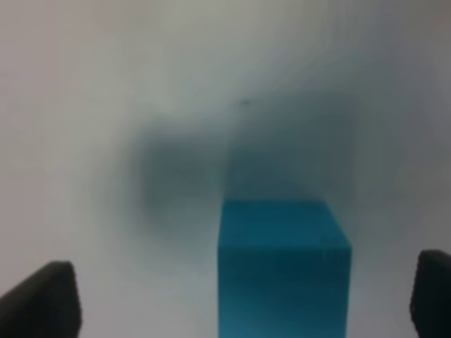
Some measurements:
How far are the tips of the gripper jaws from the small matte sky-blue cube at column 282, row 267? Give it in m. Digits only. 0.016
